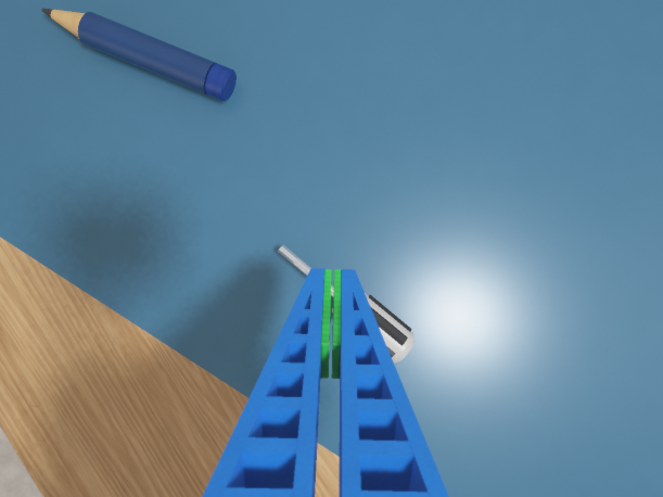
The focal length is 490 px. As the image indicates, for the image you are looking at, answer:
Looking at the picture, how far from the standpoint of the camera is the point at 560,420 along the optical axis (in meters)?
0.251

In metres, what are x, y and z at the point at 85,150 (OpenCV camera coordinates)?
(-0.130, -0.052, 0.262)

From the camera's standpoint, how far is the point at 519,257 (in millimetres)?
258

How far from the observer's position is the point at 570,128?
263 mm

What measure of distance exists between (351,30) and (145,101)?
0.383ft

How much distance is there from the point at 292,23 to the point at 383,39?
1.98 inches

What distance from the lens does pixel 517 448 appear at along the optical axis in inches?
9.84

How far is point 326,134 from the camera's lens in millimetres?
263

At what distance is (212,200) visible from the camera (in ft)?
0.852

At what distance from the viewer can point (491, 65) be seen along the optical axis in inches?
10.47

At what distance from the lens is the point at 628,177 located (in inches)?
10.28

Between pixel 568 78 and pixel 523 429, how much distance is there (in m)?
0.188

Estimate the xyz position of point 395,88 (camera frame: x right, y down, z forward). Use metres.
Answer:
(0.035, -0.086, 0.265)

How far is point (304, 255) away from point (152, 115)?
0.362ft

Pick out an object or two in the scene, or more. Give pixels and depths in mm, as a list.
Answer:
- marker (148, 52): 249 mm
